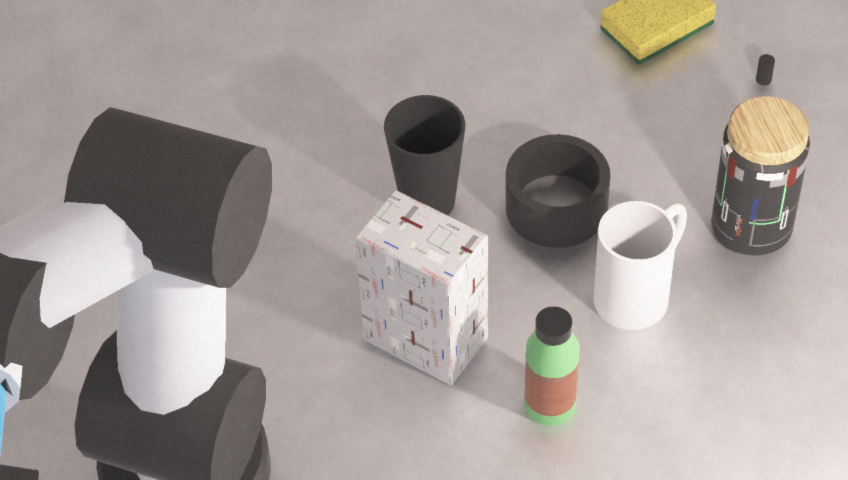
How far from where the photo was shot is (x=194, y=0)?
77.54 inches

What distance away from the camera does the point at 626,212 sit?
167.6cm

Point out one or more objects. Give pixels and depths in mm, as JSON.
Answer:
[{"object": "bottle", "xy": [551, 368], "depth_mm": 1580}, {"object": "cup", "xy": [426, 135], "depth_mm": 1770}]

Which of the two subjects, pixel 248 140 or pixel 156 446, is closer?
pixel 156 446

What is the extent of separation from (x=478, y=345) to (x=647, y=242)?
0.17 meters

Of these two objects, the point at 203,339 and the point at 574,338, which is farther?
the point at 574,338

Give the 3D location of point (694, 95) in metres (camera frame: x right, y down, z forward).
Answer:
(0.261, -0.139, 1.873)

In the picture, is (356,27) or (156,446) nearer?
(156,446)

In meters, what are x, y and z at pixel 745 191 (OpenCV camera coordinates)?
(0.278, -0.042, 1.681)

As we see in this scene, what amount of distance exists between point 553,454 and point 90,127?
0.49 m

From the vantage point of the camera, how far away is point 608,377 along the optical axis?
1.68 meters

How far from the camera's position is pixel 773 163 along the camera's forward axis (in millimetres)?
1648

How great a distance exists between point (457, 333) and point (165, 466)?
27.5cm

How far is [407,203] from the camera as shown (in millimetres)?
1611

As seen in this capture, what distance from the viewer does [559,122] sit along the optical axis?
1.86 m

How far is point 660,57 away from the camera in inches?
74.97

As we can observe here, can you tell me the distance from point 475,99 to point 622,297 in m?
0.30

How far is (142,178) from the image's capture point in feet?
4.52
